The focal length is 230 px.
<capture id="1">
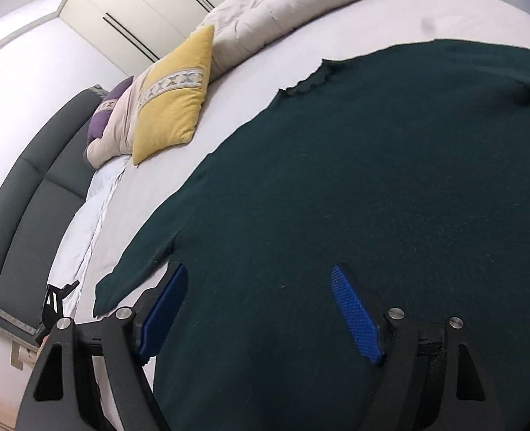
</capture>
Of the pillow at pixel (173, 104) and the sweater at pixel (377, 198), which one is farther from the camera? The pillow.
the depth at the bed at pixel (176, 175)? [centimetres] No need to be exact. 42 cm.
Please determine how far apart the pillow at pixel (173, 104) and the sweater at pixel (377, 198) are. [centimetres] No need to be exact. 52 cm.
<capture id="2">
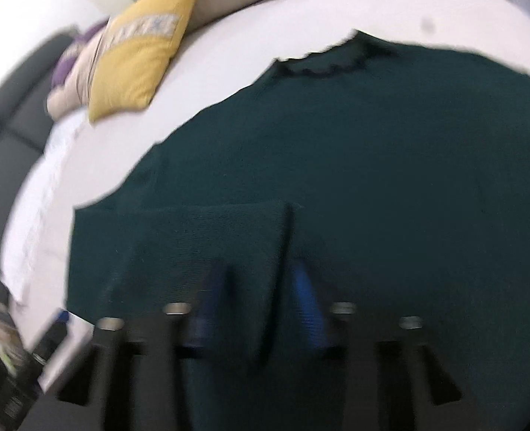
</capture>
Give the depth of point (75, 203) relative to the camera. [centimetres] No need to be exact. 29 cm.
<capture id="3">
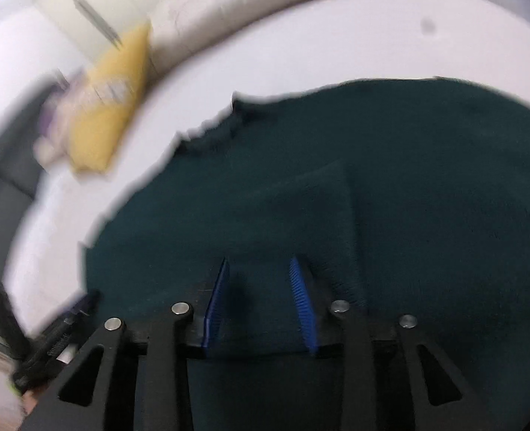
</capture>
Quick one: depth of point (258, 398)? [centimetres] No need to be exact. 9 cm.
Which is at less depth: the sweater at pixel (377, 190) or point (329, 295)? Point (329, 295).
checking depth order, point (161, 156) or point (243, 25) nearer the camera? Point (161, 156).
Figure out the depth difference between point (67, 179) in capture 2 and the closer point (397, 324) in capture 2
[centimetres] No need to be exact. 30 cm.
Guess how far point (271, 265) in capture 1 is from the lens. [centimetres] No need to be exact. 17 cm.
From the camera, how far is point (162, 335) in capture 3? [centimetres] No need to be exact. 6 cm.
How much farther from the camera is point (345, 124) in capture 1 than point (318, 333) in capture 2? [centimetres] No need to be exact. 13 cm.
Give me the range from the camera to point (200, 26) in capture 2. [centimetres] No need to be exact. 38 cm.
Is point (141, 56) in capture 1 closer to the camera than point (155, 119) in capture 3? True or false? False.
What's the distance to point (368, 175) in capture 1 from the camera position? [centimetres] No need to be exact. 16 cm.
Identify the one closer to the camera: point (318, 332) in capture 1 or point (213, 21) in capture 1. Point (318, 332) in capture 1.
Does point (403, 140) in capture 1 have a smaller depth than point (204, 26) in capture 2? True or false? True.
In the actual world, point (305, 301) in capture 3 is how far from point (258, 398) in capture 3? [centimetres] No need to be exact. 7 cm.
